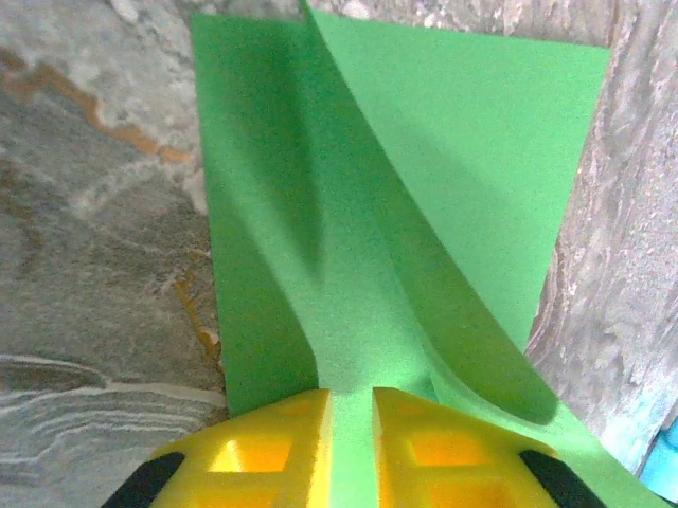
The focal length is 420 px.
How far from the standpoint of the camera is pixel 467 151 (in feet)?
0.273

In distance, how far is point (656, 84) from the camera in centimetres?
11.8

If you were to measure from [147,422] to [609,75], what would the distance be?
0.423 ft

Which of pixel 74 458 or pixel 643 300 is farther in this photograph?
pixel 643 300

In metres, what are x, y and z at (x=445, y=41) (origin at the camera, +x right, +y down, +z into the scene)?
(0.017, -0.036, 0.070)

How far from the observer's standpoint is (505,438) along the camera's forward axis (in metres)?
0.066

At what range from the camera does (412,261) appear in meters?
0.087

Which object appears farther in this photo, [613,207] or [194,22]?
[613,207]

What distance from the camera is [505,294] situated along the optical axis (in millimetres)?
116

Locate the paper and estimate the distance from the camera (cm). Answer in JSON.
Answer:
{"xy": [424, 159], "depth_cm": 7.8}

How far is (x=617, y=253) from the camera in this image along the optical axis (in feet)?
0.505

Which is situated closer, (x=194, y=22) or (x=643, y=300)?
(x=194, y=22)

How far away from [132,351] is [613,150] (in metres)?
0.133

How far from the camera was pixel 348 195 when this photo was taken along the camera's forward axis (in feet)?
0.232

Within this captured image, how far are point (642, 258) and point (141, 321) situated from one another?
190 mm

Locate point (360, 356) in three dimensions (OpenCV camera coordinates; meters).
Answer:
(0.004, 0.022, 0.090)

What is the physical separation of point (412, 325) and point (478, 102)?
4.9cm

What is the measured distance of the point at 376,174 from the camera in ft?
0.238
